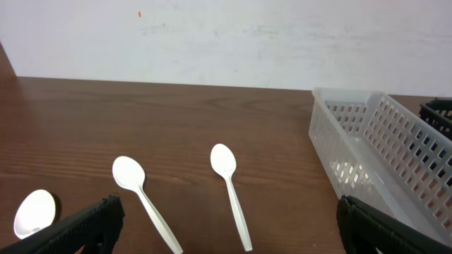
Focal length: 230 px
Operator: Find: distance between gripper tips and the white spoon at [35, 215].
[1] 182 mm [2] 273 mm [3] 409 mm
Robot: 2
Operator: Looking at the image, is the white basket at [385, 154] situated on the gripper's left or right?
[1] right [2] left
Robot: 1
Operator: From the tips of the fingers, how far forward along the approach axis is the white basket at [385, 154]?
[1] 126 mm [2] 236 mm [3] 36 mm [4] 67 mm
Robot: 2
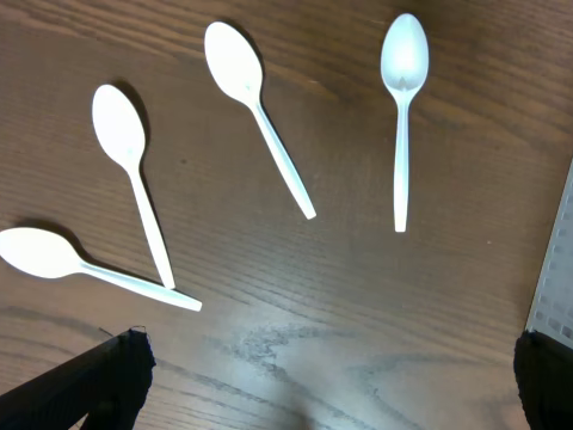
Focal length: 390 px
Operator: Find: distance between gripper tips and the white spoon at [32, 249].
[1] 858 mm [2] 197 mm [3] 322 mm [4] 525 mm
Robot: 3
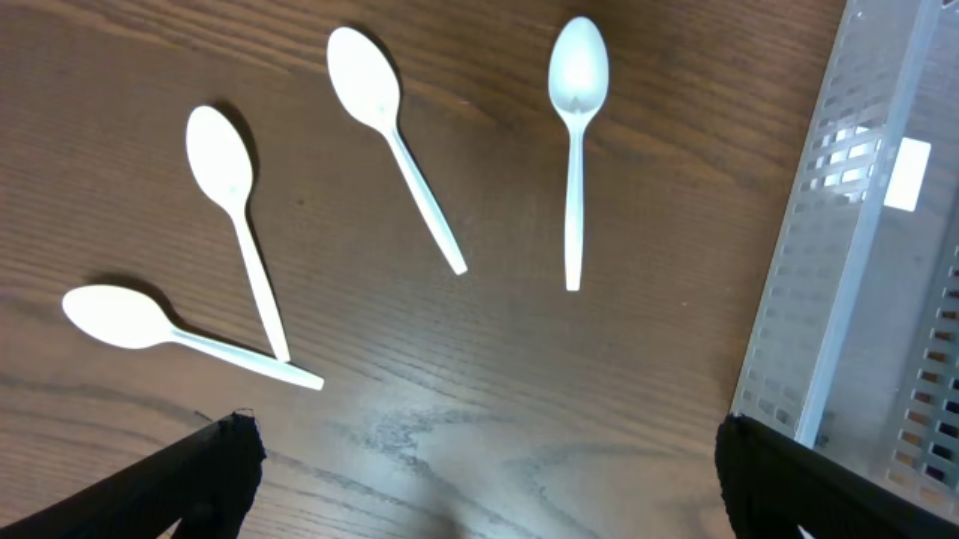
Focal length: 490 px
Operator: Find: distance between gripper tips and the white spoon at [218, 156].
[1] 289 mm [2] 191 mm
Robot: 1
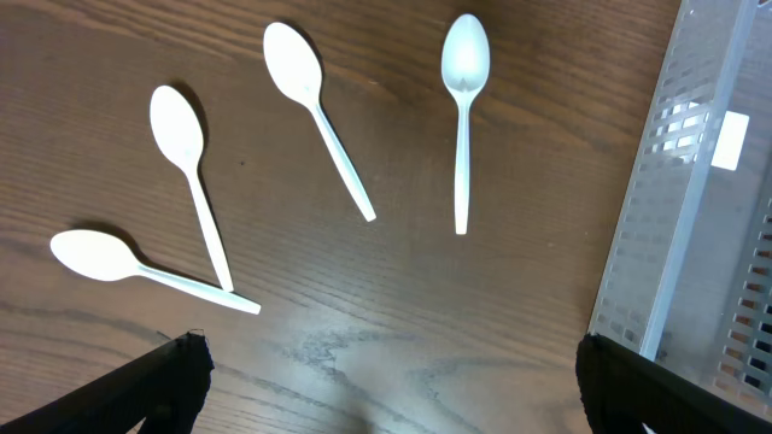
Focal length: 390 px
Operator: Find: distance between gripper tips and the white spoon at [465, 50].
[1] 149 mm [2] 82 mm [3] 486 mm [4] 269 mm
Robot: 4
